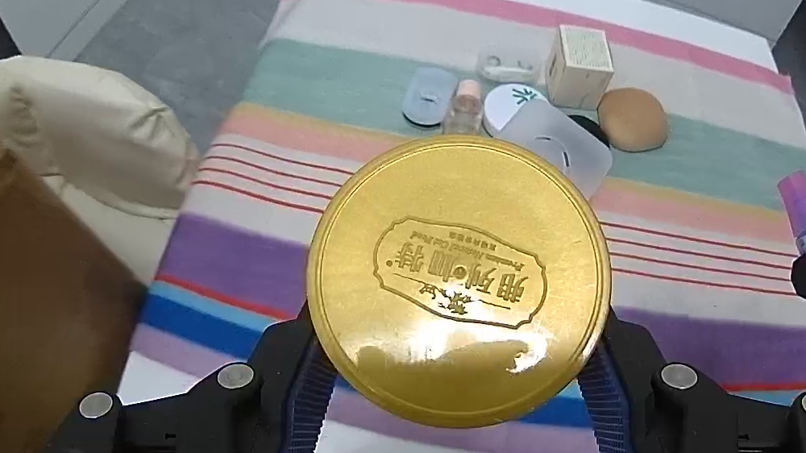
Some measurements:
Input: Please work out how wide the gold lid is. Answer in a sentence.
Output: The width across the gold lid works out to 2.2 inches.
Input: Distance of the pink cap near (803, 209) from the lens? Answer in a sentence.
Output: The distance from the camera to the pink cap near (803, 209) is 6.6 inches.
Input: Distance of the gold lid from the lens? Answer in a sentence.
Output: From where the picture was taken, the gold lid is about 3.4 inches away.
